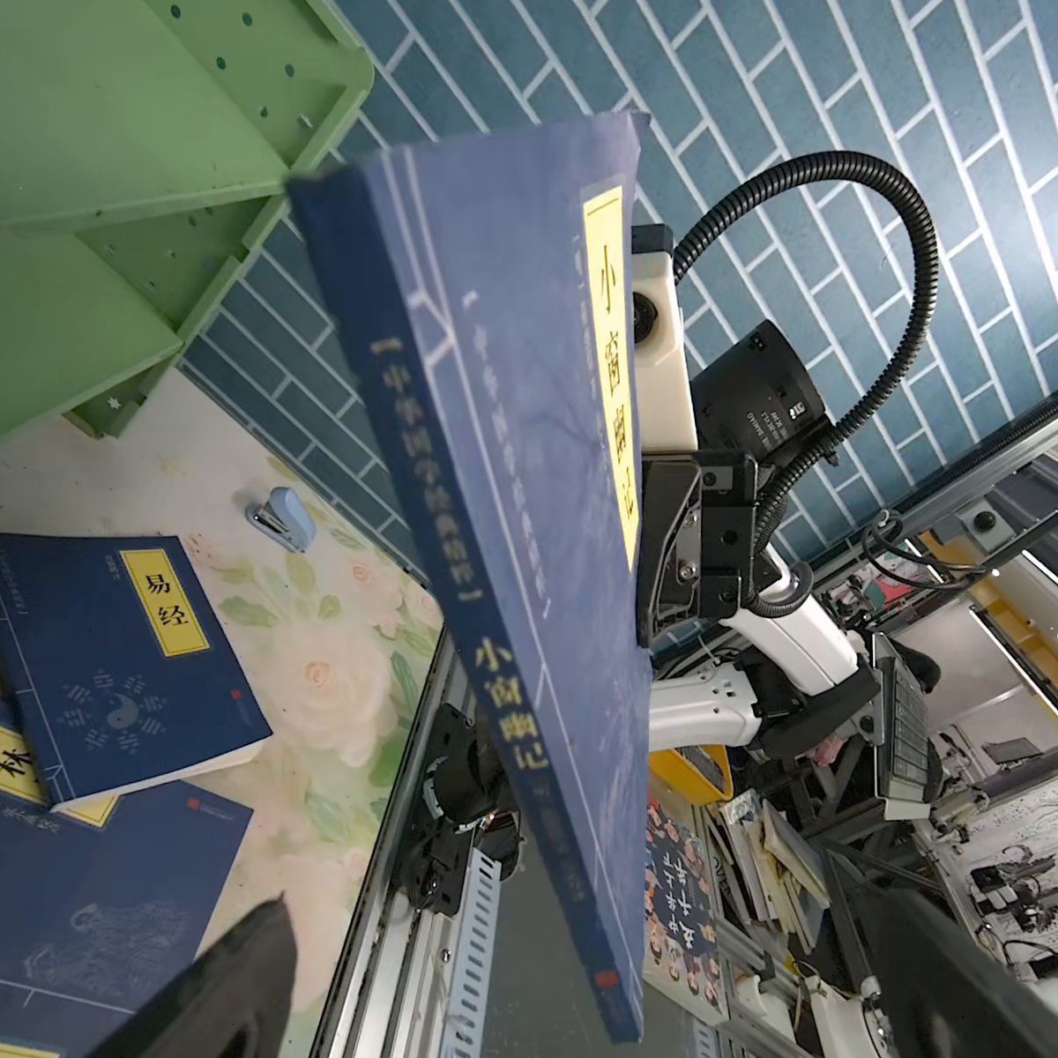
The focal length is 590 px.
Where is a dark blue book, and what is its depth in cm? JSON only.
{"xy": [121, 670], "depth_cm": 40.2}
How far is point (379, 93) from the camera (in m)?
0.548
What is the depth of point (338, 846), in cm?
48.0
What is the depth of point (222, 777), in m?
0.438
